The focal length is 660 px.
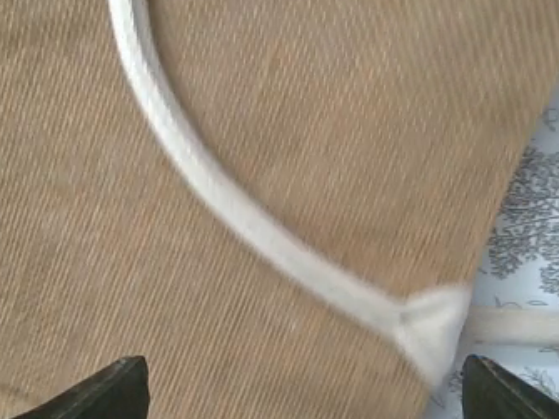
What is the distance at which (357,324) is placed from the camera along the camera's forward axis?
0.215 m

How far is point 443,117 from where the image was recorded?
212 mm

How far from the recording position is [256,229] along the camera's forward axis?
0.711 feet

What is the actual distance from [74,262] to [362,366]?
4.15 inches

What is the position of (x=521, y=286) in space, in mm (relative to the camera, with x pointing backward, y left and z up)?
(-283, -107, -34)

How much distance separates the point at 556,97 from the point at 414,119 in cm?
10.4

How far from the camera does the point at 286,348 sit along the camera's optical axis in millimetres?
220

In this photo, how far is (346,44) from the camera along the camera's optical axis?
0.710 ft

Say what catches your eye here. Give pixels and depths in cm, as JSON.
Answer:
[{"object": "handle", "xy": [237, 212], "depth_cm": 21.7}]

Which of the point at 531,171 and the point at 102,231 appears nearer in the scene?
the point at 102,231

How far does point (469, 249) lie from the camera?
0.213 m

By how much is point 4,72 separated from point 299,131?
100 millimetres

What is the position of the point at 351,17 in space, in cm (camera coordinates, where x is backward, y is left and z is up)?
(-21.5, -2.3, 6.0)

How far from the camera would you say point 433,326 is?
208 millimetres

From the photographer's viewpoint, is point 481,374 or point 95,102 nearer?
point 481,374

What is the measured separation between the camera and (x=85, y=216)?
0.751 feet

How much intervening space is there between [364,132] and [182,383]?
0.345 ft
